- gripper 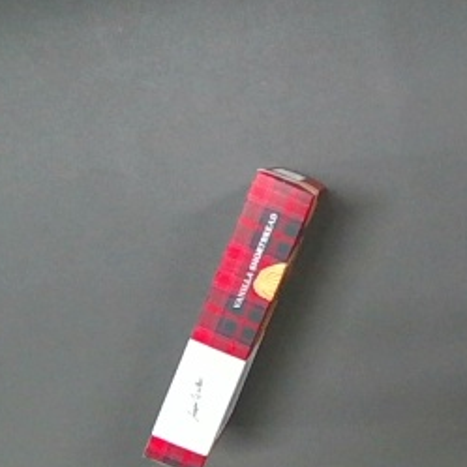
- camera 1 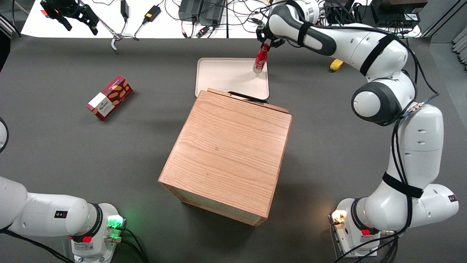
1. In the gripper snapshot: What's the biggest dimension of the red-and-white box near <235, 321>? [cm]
About 22.1cm
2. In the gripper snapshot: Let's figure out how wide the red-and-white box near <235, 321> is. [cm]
About 4.4cm
